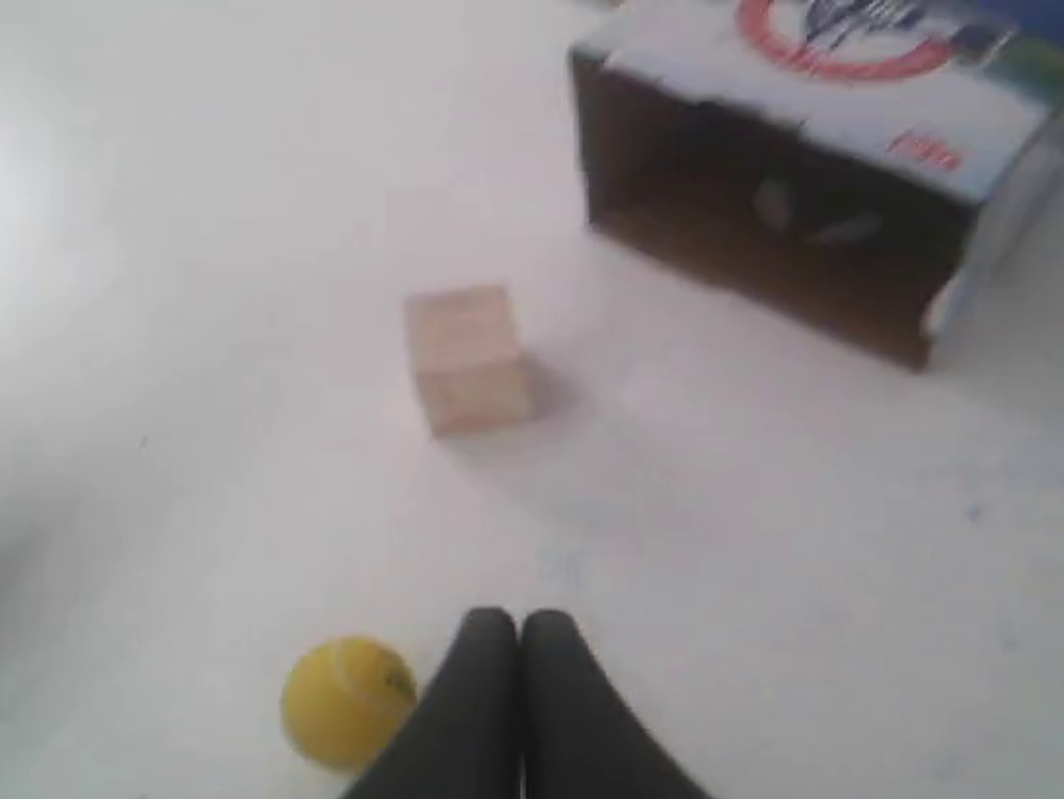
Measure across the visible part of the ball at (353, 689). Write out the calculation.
Physical span: about 6.0 cm
Edge pixels: (300, 752), (390, 647)
Apparent span = sqrt((390 - 300)^2 + (752 - 647)^2) = 138 px
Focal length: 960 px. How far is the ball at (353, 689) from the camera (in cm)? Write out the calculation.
Distance from the camera = focal length * physical span / apparent span = 960 * 6.0 / 138 = 41.7 cm
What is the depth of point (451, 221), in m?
0.659
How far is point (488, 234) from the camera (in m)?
0.649
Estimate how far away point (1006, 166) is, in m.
0.445
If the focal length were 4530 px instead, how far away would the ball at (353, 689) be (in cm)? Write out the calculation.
Distance from the camera = focal length * physical span / apparent span = 4530 * 6.0 / 138 = 197.0 cm
